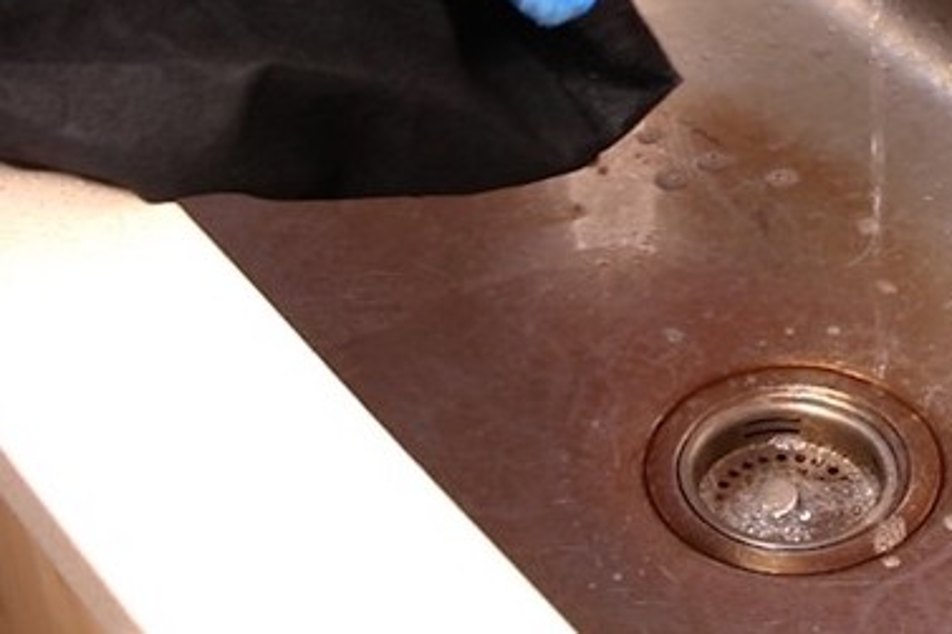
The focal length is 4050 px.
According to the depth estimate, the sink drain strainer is 1.56 m from the camera.
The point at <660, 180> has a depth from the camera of 1.68 m.
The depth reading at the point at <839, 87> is 1.71 m.
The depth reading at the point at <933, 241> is 1.63 m.
